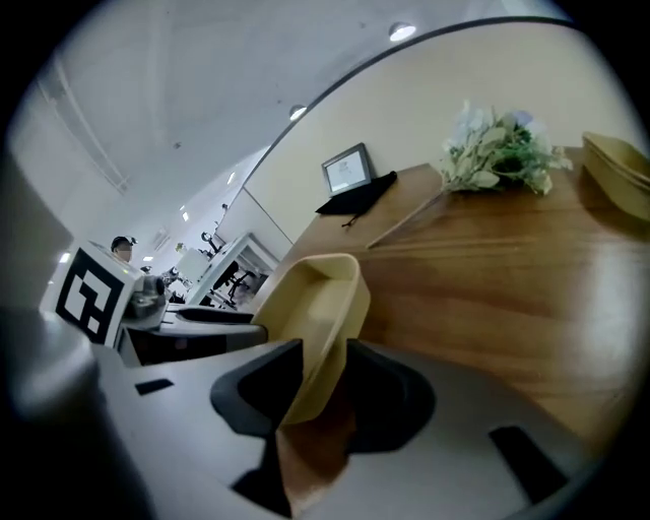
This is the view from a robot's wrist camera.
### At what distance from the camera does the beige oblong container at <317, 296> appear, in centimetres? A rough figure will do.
That's 19 centimetres.

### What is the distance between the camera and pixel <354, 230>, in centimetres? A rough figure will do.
About 27 centimetres from the camera.

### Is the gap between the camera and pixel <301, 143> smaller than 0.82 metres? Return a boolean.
True

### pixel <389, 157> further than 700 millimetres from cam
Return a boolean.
False

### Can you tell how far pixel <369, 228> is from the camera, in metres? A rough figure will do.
I'd estimate 0.25 metres.

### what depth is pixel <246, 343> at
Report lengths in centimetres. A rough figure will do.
I'd say 12 centimetres.

